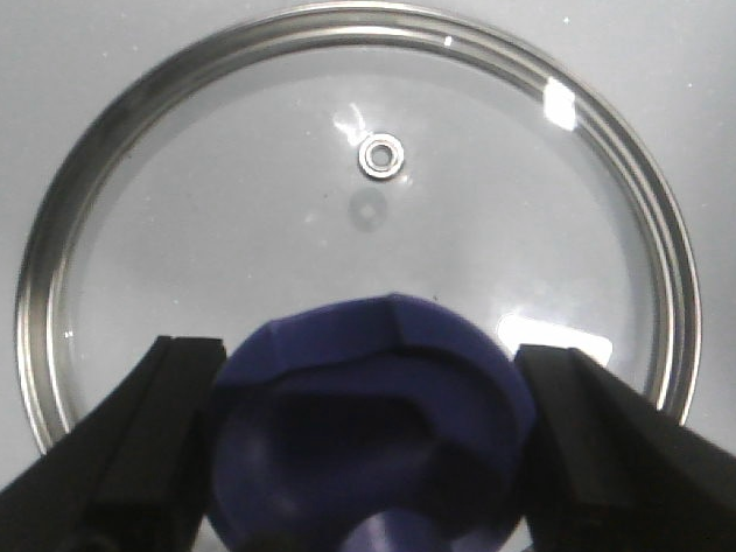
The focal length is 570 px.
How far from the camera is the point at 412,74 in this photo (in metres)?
0.141

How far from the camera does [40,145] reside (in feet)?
0.467

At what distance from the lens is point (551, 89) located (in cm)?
14.2

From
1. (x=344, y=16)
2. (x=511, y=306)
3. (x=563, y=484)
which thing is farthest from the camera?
(x=511, y=306)

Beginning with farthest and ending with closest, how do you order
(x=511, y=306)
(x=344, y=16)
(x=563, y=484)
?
(x=511, y=306) > (x=344, y=16) > (x=563, y=484)

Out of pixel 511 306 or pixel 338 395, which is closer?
pixel 338 395

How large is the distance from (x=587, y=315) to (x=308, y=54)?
10.1 cm

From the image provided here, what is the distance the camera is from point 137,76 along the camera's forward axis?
0.139 meters

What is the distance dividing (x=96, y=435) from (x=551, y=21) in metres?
0.132

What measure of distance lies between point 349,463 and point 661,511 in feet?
0.156

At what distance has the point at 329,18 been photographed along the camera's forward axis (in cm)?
13.7

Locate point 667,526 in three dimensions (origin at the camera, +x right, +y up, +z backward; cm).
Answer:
(3.8, -3.2, -7.4)

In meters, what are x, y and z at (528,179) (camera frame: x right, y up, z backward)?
(0.042, 0.025, -0.148)

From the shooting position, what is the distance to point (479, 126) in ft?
0.475

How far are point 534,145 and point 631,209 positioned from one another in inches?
1.22

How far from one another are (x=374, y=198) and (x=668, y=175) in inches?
3.05

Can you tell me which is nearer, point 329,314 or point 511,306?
point 329,314

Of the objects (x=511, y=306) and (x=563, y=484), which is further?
(x=511, y=306)

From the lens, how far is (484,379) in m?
0.095

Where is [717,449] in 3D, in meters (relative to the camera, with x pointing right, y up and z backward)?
(0.047, -0.023, -0.078)

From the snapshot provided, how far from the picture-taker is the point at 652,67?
14.3 cm

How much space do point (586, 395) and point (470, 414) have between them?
0.019 m

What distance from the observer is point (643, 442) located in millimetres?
81
